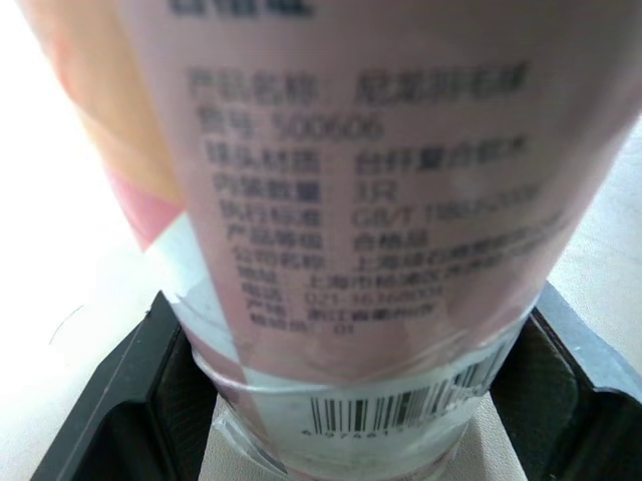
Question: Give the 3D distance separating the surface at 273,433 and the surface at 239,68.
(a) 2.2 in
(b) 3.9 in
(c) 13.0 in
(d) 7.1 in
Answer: a

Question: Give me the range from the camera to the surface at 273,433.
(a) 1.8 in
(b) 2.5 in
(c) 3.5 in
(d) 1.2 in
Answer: b

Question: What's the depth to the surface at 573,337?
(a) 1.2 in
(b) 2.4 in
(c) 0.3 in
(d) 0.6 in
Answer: b

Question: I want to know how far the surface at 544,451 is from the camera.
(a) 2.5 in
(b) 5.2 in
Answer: a

